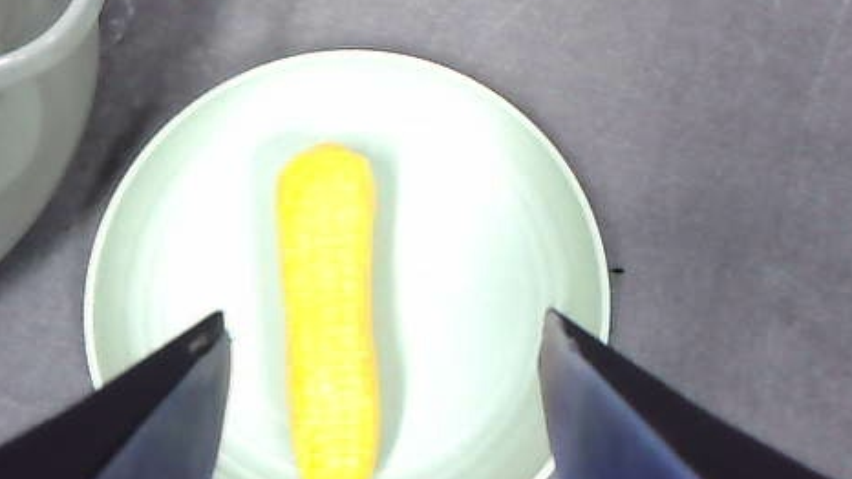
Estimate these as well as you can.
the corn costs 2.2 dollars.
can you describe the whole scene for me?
a camera looks down at a pale round plate with a yellow corn cob on it, set on a grey surface. part of another light-colored container shows in the top left corner. two dark gripper fingers come in from the lower left and lower right.
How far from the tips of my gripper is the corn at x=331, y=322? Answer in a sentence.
From the fingertips, the distance to the corn at x=331, y=322 comes to 16.9 centimetres.
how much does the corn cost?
2.2 dollars
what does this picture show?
a yellow ear of corn lies on a pale round plate on a grey surface, with two gripper fingers reaching in from the bottom.
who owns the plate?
i can't tell who owns it from the photo.
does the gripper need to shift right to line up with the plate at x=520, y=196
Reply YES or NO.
YES
